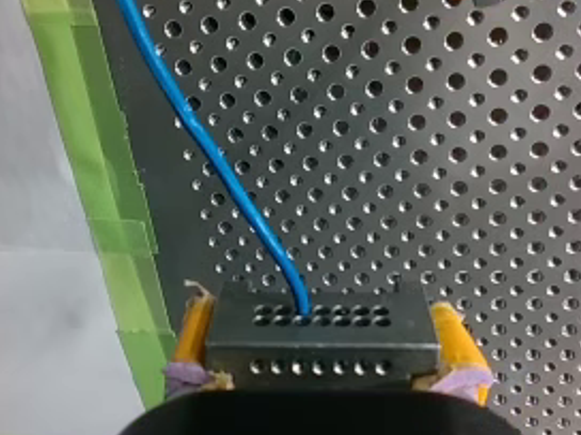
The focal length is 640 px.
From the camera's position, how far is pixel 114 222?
1.348ft

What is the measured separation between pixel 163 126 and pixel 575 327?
0.883ft

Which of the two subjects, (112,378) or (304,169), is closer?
(304,169)

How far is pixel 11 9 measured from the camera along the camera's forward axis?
1.158 ft

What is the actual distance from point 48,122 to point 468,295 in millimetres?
270

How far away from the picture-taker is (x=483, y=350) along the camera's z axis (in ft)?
1.319

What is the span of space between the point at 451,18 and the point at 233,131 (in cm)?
13.2

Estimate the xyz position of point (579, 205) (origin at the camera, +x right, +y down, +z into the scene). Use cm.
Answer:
(15.4, -0.6, 33.8)

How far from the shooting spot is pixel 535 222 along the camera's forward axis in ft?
1.148

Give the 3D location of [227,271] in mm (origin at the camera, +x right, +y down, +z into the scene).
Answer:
(-40, 35, 412)

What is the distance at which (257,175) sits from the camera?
370 millimetres

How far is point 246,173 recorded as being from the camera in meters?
0.371

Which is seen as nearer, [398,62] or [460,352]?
[460,352]

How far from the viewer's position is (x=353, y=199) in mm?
366

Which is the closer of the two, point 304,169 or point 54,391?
point 304,169

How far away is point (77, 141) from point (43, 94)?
3.2cm

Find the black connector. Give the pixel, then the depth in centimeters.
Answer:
(319, 348), 11.1 centimeters

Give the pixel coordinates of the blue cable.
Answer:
[210,152]

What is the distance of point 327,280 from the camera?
0.402 meters
